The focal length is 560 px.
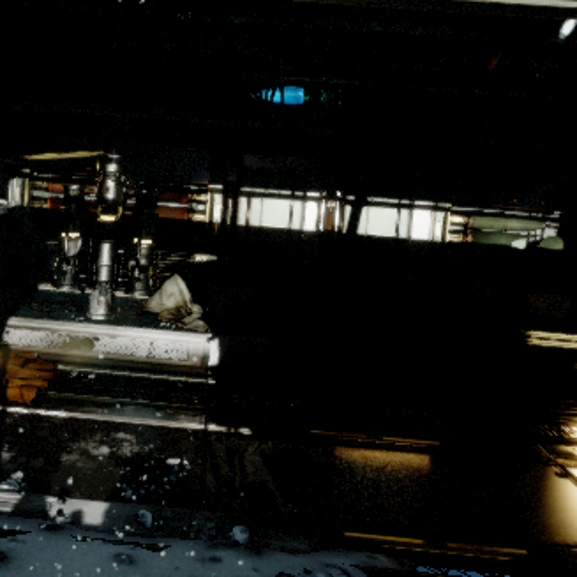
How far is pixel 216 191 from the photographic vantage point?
371 inches

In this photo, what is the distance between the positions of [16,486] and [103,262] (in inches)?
152

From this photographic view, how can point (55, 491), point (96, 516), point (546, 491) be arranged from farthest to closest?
point (546, 491) > point (55, 491) > point (96, 516)

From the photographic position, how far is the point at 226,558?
4.20m

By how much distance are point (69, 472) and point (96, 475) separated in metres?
0.24

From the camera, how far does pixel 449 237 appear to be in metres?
10.1

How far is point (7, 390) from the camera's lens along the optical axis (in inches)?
242

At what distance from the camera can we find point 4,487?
4.59 metres

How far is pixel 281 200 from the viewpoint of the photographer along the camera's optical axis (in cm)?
962

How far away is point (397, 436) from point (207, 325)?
10.1 feet

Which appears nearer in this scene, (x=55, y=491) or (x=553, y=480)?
(x=55, y=491)

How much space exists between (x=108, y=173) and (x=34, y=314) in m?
2.30

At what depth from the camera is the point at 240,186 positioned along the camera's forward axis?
950cm

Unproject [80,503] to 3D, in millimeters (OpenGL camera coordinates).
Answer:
(-1642, -1633, -4575)

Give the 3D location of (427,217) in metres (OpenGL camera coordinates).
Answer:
(2.29, 1.26, -9.93)

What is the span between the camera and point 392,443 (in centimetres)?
648

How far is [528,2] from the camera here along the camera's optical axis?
1.42m

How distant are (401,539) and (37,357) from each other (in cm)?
480

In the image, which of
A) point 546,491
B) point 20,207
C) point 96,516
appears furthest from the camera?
point 20,207

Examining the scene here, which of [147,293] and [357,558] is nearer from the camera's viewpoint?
[357,558]

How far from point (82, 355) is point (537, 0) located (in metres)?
7.21

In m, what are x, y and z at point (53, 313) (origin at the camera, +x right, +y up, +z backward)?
(-3.44, -0.35, -8.03)

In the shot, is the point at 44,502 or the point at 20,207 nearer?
the point at 44,502
